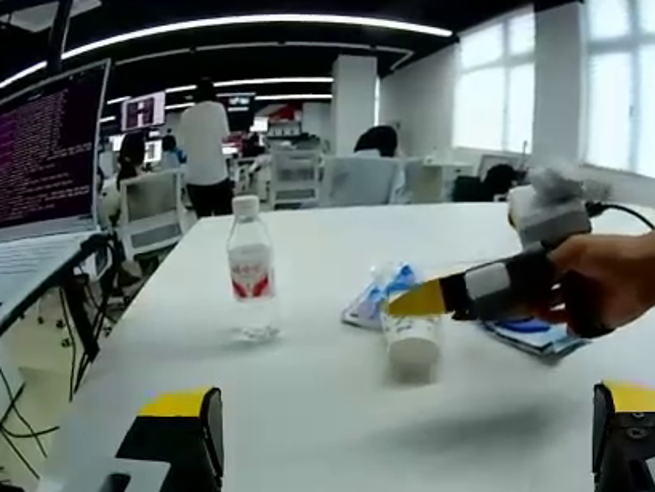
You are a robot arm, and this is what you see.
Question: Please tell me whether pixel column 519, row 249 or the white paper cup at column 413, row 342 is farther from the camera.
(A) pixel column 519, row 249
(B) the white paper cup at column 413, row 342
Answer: A

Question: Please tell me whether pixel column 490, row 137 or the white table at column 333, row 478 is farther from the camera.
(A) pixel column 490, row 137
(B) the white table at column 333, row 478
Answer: A

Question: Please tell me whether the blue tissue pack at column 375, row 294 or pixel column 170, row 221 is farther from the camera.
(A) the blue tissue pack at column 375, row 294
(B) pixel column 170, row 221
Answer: B

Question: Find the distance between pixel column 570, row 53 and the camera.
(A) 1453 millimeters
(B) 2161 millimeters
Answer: B

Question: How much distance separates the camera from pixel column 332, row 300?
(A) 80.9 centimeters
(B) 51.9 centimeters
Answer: B

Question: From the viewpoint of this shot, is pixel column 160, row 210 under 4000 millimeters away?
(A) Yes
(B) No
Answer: A

